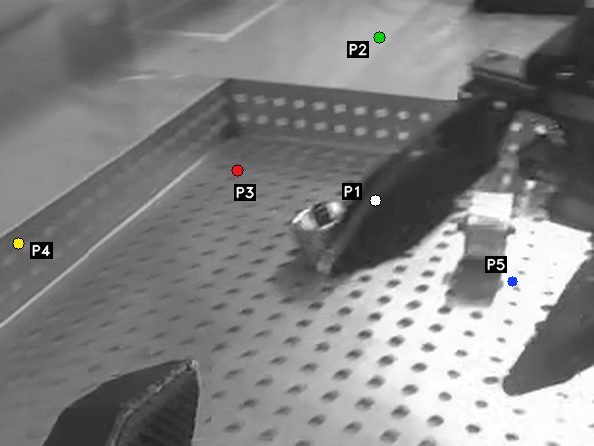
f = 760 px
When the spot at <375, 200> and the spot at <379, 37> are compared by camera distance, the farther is the spot at <379, 37>.
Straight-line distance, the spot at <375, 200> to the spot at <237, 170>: 29.4 cm.
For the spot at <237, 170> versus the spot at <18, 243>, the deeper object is the spot at <237, 170>.
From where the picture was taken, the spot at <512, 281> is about 36.5 cm away.
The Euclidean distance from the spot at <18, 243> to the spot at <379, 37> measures 47.2 cm.
